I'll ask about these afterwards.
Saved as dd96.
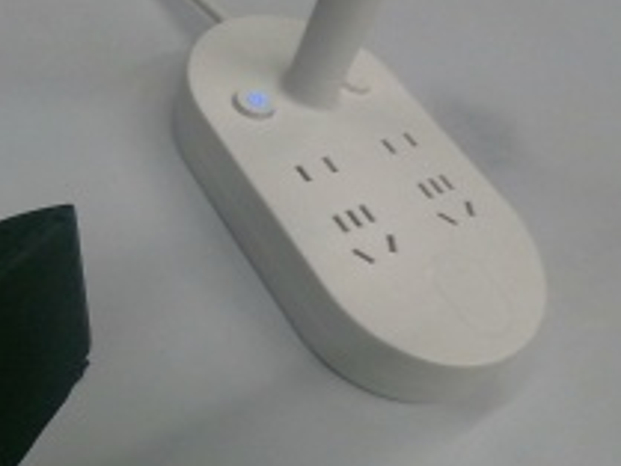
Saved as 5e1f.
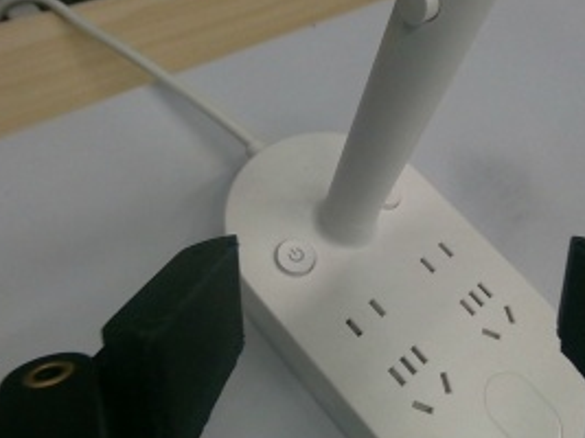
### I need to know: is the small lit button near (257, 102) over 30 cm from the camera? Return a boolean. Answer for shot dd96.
false

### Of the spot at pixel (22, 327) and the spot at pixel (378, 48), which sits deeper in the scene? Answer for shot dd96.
The farther one is the spot at pixel (378, 48).

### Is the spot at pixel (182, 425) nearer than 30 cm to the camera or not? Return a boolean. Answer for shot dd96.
true

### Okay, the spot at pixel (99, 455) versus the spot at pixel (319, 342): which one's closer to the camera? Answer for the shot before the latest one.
The spot at pixel (99, 455), I think.

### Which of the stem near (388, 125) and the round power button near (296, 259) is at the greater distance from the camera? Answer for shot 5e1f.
I think the round power button.

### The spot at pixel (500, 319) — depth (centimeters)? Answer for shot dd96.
Its depth is about 22.4 cm.

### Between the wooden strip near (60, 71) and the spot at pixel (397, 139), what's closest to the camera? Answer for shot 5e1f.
The spot at pixel (397, 139) is closer.

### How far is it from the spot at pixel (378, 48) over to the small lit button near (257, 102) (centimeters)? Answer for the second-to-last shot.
I'd say 13.5 cm.

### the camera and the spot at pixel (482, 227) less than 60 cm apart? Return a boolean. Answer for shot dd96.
true

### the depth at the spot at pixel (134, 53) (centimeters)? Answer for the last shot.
Somewhere near 27.1 cm.

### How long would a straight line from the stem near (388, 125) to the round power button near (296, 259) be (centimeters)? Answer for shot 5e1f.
~7.1 cm

